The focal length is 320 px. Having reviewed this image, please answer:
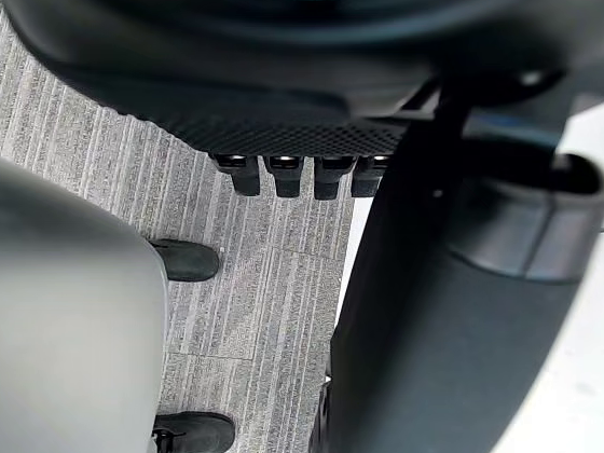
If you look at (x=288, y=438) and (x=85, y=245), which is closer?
(x=85, y=245)

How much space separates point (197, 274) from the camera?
0.535 m

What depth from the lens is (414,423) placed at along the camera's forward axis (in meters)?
0.058

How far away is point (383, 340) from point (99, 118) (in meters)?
0.626

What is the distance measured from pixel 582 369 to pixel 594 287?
0.061 metres

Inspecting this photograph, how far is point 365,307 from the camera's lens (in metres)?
0.062

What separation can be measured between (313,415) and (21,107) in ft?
2.330

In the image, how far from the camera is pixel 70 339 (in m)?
0.131

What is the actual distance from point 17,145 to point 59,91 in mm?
106

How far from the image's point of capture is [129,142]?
1.805 feet

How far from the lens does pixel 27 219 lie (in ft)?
0.447

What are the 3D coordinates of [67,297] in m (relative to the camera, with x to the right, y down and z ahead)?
(-0.099, 0.030, 0.135)

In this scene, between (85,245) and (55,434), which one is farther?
(85,245)

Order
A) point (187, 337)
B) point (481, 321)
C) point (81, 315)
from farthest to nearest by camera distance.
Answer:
1. point (187, 337)
2. point (81, 315)
3. point (481, 321)

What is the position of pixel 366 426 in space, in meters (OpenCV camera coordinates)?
(0.013, 0.041, 0.062)

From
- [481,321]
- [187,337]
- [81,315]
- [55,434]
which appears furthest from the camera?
[187,337]

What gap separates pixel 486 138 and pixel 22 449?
154 millimetres

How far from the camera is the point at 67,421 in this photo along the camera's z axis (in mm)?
120

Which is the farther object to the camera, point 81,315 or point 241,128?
point 81,315

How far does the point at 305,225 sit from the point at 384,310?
22.13 inches

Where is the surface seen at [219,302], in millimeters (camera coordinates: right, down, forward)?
(-144, 134, 558)

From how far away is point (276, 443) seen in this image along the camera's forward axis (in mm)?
557

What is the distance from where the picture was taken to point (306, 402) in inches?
22.88
